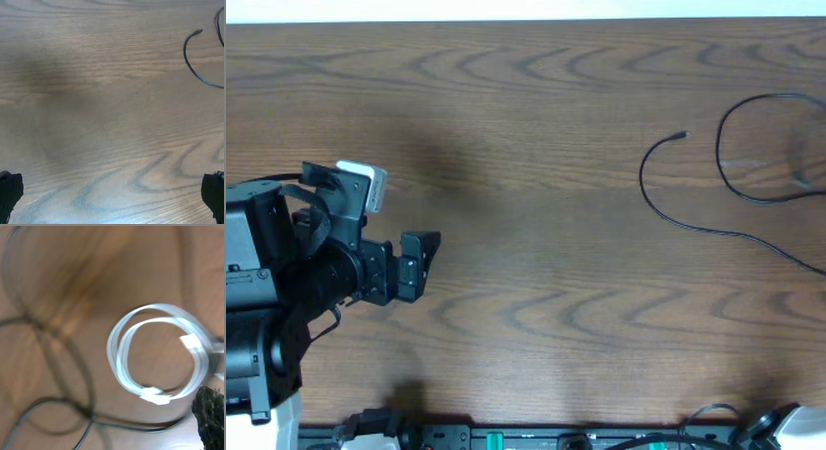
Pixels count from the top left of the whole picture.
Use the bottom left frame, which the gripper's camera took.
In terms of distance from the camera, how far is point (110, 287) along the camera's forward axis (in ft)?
0.962

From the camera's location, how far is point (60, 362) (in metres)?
0.288

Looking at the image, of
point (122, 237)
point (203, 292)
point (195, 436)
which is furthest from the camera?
point (122, 237)

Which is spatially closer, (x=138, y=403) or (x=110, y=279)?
(x=138, y=403)

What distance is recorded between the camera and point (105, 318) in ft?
0.946

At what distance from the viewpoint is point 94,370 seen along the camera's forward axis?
28.1 cm

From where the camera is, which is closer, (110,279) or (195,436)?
(195,436)

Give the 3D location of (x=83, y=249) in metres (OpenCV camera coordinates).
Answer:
(-0.045, -0.137, 0.307)

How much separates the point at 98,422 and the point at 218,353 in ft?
0.577

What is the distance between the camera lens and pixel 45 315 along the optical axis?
0.300 meters

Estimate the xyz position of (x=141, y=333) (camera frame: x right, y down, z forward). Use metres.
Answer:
(0.039, -0.006, 0.280)

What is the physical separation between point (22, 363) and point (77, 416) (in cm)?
11.4

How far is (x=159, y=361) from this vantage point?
0.272 meters

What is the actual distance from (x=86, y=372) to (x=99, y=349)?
0.037m

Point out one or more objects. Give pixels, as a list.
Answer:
- white cord (116,347)

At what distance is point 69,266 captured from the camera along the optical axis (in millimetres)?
306

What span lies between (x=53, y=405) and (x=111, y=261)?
22.5 cm

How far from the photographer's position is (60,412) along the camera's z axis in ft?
0.913
